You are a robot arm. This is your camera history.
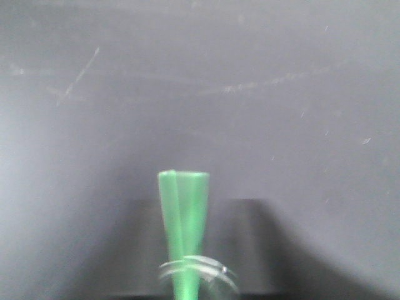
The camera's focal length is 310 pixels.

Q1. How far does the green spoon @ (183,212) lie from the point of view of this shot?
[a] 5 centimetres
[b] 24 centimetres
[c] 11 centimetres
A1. [c]

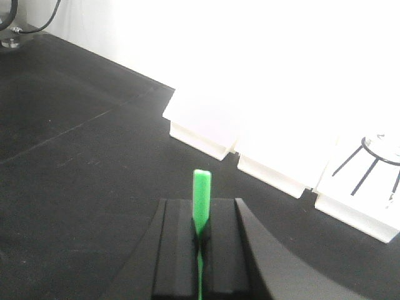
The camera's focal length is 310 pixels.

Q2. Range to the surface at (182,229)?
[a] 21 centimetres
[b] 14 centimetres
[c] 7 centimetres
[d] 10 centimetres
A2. [d]

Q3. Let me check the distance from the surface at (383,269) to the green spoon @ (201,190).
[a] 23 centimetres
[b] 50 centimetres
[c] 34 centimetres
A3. [b]

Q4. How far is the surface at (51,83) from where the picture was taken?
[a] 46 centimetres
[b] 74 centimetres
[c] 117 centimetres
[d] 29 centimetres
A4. [b]

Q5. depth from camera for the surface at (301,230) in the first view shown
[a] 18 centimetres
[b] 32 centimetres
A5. [a]

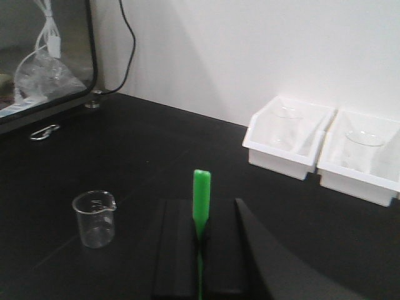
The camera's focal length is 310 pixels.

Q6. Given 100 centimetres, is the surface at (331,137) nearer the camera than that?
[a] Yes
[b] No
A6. [a]

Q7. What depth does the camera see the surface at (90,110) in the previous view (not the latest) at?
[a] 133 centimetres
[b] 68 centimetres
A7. [b]

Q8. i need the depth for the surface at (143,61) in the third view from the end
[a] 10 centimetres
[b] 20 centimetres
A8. [b]

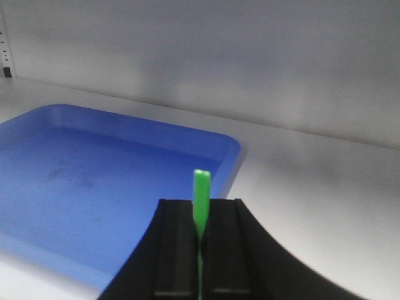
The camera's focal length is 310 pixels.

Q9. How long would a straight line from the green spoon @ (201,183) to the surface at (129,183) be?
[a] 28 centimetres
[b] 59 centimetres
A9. [a]

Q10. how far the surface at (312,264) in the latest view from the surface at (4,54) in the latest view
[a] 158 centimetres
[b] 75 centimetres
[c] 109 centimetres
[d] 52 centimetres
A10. [b]

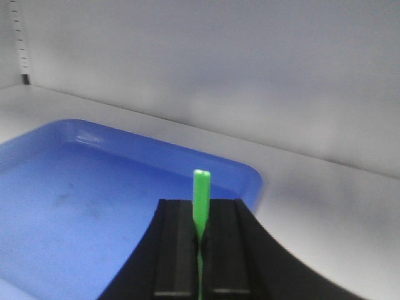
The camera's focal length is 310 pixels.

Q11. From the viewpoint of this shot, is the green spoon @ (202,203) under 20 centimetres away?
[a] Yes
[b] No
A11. [a]

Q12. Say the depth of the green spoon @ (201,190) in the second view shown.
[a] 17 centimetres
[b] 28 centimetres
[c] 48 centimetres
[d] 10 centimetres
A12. [d]

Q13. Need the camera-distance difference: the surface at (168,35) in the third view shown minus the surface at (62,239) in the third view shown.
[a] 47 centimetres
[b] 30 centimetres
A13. [a]

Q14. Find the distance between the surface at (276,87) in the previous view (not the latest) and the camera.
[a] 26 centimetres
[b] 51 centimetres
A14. [b]

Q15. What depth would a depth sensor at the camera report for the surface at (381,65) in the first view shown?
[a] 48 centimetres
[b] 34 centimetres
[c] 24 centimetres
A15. [c]

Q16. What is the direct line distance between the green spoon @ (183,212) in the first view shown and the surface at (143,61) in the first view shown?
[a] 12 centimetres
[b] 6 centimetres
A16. [a]

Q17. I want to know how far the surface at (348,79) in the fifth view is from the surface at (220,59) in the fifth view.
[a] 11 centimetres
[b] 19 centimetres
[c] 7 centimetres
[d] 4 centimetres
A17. [b]

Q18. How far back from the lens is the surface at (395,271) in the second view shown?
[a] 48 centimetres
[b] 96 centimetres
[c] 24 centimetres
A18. [a]

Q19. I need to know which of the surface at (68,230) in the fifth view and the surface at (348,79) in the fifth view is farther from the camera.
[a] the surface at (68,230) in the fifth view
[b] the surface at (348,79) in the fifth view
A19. [b]

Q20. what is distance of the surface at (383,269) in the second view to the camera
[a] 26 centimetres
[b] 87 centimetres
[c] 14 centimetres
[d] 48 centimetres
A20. [d]

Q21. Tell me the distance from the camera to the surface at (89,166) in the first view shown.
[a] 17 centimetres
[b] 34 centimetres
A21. [a]

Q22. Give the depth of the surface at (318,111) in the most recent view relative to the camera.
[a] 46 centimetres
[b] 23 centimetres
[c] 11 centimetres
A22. [a]

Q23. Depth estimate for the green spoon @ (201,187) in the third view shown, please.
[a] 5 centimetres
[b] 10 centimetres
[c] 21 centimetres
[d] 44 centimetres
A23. [b]

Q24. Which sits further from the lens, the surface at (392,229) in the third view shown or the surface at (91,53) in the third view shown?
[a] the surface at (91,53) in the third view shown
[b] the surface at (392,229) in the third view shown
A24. [a]

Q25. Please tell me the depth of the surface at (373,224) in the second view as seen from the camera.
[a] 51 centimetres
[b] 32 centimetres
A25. [a]

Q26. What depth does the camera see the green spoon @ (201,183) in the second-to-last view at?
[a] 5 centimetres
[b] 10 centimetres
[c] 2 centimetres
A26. [b]

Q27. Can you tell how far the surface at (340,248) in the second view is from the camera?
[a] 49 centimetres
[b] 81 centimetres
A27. [a]

